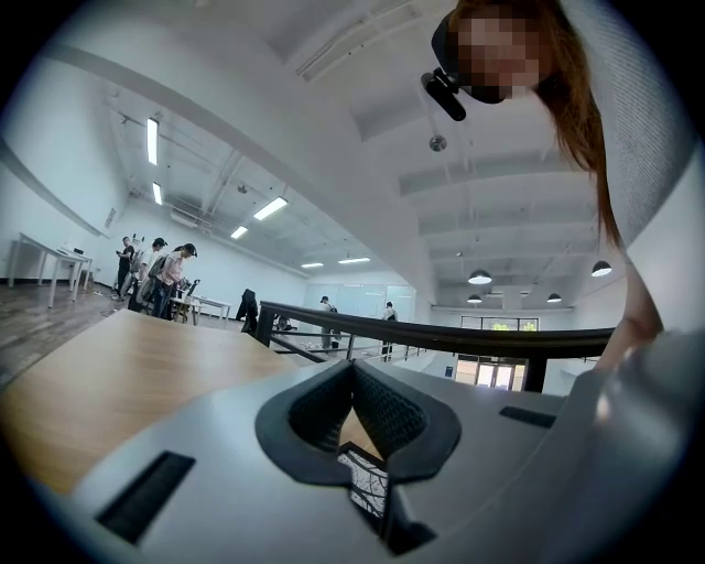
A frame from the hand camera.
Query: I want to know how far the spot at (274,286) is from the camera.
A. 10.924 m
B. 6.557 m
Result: B. 6.557 m
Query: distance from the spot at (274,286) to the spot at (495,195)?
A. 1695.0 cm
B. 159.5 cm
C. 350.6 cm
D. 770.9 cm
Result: D. 770.9 cm
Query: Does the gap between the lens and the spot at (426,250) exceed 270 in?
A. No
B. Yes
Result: A. No
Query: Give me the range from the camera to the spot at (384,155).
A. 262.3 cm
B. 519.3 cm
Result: A. 262.3 cm
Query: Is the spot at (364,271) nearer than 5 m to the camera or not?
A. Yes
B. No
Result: B. No
